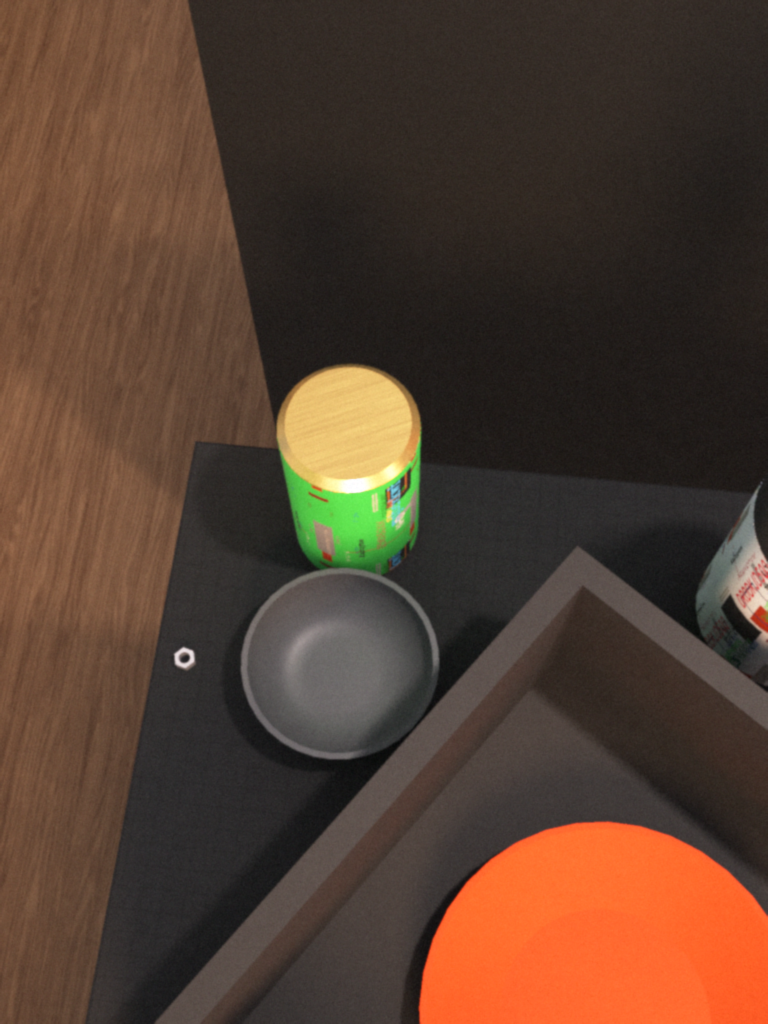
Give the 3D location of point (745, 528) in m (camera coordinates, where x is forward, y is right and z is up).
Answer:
(0.530, 0.153, -0.007)

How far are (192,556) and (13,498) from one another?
0.98m

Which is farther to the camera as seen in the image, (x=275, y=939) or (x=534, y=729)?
(x=534, y=729)

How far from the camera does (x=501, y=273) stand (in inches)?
32.42

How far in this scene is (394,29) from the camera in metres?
0.64

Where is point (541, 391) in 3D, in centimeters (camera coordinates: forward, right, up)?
(96.1, 12.1, 9.3)

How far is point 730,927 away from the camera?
577mm

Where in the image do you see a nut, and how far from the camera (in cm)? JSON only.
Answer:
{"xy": [183, 653], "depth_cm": 65.1}

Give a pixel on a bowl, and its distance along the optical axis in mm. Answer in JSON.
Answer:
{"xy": [340, 663], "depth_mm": 647}

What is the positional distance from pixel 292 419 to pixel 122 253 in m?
1.24

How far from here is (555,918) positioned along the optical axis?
23.26 inches

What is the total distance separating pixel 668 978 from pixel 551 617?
0.19 m

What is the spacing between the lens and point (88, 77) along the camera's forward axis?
6.080ft

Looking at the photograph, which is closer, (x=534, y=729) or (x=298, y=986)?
(x=298, y=986)

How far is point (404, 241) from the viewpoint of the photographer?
80.3cm

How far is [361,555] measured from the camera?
24.89 inches

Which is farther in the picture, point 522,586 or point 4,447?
point 4,447

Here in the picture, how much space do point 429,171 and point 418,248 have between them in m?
0.08

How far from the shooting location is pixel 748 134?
67.9 centimetres
